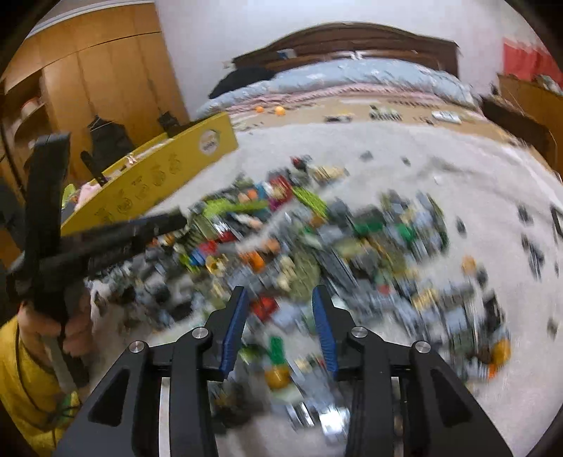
Between the point at 240,81 and the point at 131,274, the one closer to the camera is the point at 131,274.
Between the point at 274,230 and the point at 113,133, the one closer to the camera is the point at 274,230.
Between the point at 113,127 and the point at 217,258, the one closer to the camera is the point at 217,258.
